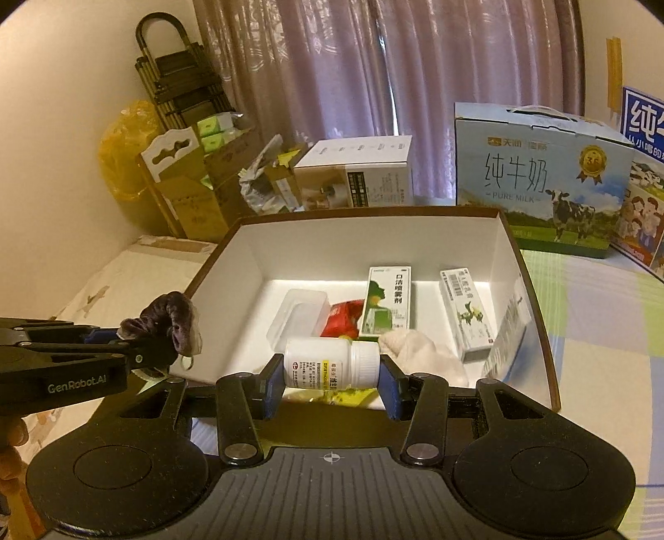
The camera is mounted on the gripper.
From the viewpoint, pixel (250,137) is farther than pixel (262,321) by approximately 75.4 cm.
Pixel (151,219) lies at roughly 137.4 cm from the camera.
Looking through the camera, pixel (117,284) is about 116.1 cm away.
